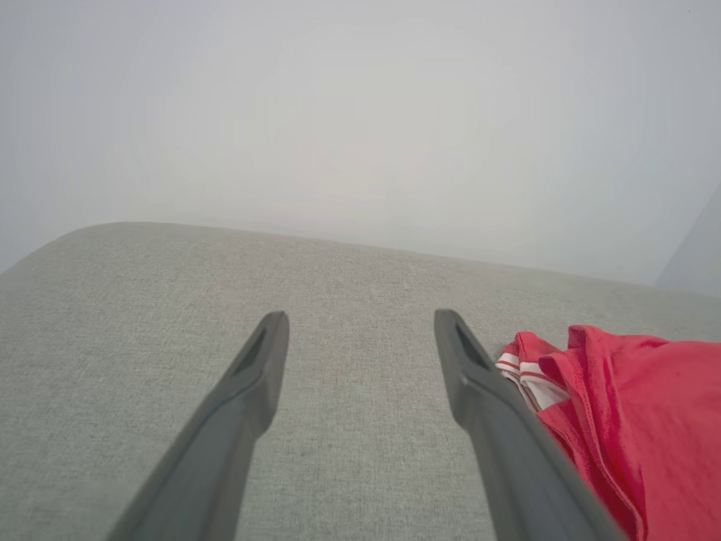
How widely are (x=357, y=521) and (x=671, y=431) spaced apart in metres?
0.19

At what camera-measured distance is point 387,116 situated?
565 millimetres

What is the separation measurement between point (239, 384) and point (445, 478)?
0.636ft

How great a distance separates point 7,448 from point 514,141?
2.208 feet

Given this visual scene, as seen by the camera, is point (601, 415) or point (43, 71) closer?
point (601, 415)

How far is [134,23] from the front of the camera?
493 mm

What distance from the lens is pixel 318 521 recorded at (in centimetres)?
19.7

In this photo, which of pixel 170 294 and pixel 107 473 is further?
pixel 170 294

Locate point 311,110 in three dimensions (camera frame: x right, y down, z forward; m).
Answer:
(-0.076, -0.245, 0.558)

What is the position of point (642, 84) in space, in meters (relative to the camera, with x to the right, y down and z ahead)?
(0.444, -0.293, 0.549)

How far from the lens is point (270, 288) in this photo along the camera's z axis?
35.6 cm

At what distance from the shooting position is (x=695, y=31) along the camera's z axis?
1.659 feet

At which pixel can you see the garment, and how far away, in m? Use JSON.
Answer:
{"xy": [675, 421], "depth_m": 0.211}

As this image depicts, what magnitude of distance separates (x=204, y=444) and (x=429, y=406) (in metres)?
0.22

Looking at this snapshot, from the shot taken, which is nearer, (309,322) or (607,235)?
(309,322)

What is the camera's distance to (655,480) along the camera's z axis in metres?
0.20

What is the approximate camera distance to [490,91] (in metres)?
0.55

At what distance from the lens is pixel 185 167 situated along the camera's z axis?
60.1 cm
